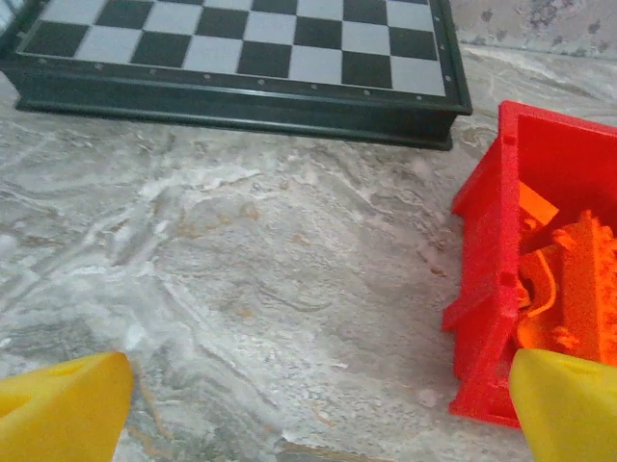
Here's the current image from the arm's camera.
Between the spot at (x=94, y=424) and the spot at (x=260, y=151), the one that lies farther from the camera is the spot at (x=260, y=151).
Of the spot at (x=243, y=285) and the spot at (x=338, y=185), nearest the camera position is the spot at (x=243, y=285).
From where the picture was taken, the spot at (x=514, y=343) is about 0.233 meters away.
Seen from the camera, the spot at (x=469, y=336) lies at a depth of 0.212 meters.
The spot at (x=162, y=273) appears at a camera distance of 0.244 meters.
